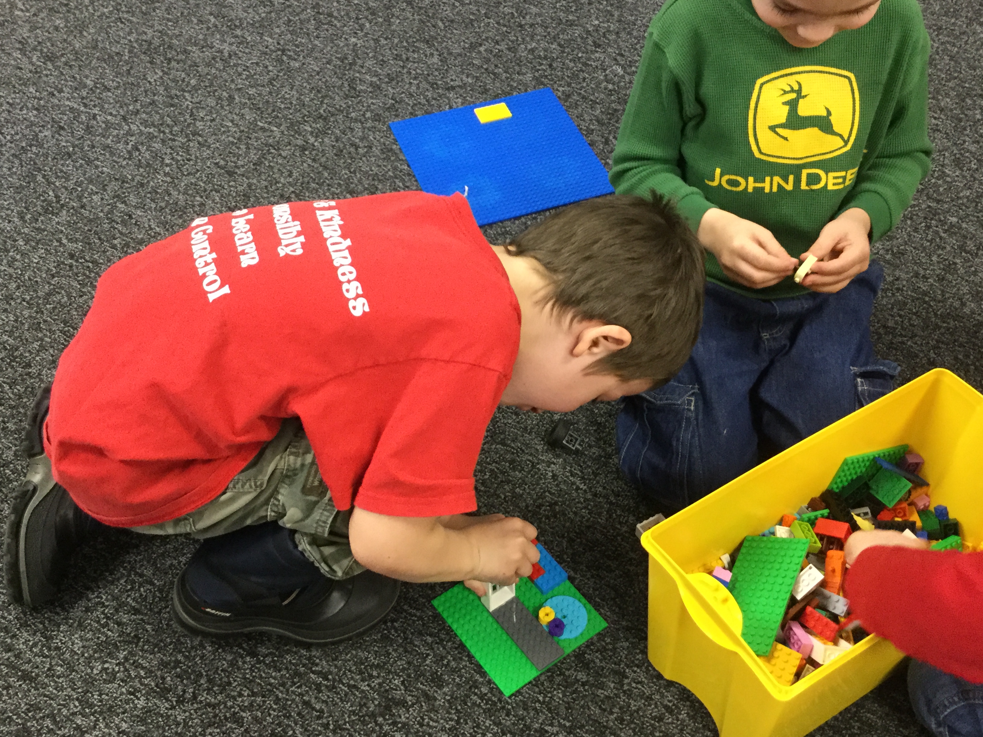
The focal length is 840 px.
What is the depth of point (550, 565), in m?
0.958
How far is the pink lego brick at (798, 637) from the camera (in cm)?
83.7
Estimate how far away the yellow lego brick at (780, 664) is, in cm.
82.8
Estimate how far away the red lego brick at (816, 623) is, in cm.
84.2
